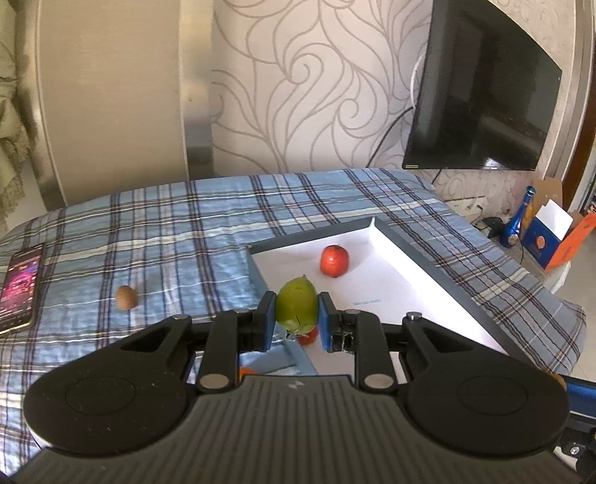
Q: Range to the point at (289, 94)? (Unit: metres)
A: 0.530 m.
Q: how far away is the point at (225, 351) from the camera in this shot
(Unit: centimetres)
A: 7.4 cm.
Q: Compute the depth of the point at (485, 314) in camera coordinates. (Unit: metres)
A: 0.217 m.
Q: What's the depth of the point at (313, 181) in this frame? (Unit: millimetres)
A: 481 mm.
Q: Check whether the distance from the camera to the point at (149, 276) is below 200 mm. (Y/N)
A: N.
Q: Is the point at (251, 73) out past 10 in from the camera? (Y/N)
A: Y.
